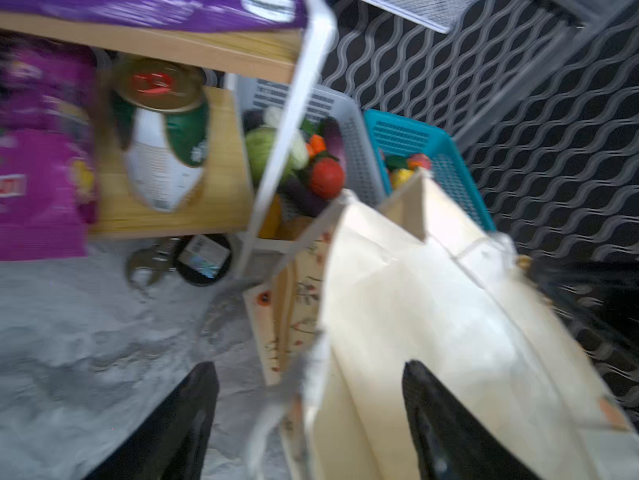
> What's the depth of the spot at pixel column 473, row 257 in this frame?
roughly 24.5 cm
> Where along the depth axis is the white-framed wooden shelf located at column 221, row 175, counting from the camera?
roughly 29.2 cm
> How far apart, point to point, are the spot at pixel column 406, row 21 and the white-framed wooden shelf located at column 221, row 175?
roughly 46.6 cm
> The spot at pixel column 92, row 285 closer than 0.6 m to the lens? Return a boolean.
true
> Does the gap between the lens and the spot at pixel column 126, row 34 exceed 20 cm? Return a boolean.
false
